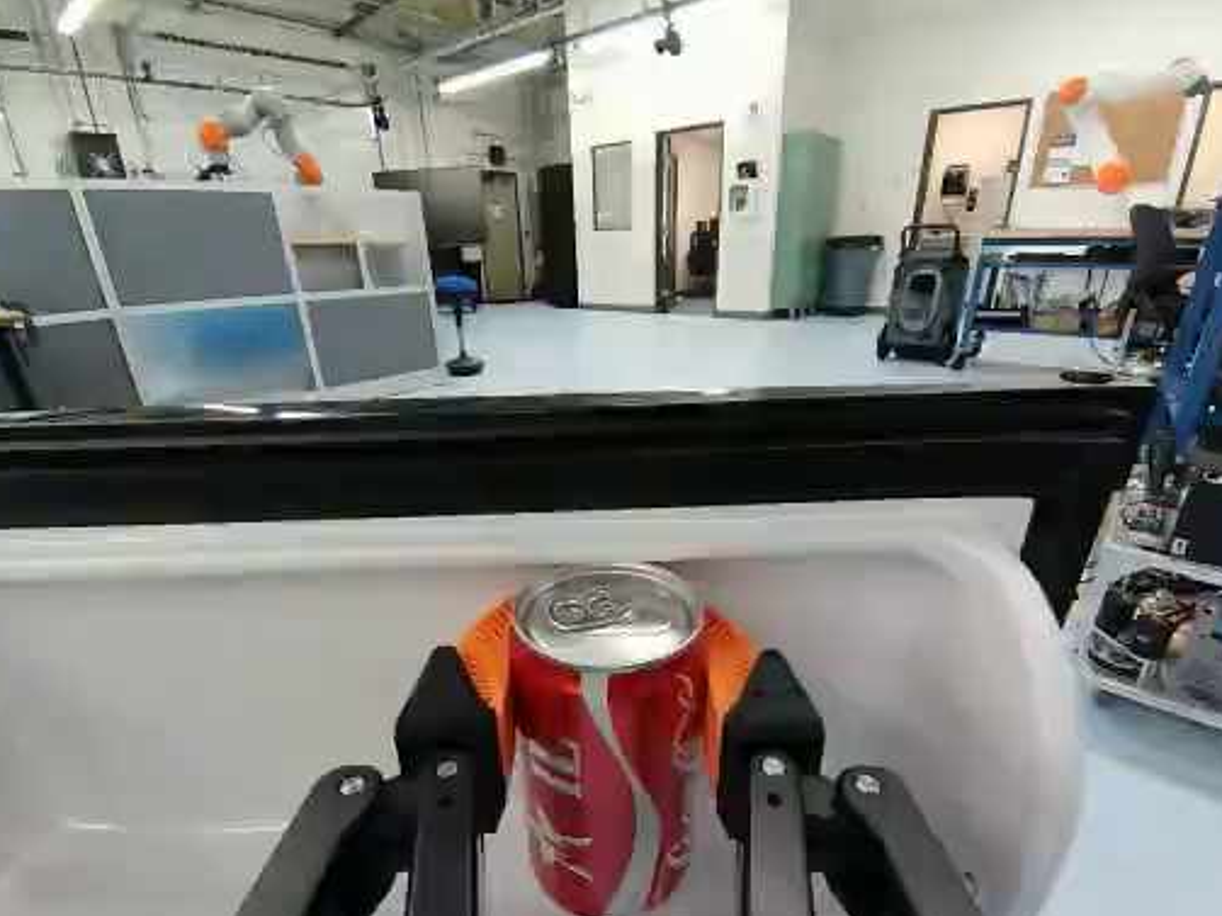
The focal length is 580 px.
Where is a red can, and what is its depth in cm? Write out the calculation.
Position in the image: (615, 759)
Edge pixels: (521, 742), (698, 742)
Span in pixels = 698 − 521 = 177 px
Real span ≈ 4.6 cm
Depth = focal length × real span ÷ span in pixels = 580 × 4.6 ÷ 177 = 15.1 cm
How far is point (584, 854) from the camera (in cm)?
15.4
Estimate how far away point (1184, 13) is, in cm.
465.6
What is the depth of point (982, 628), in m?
0.165
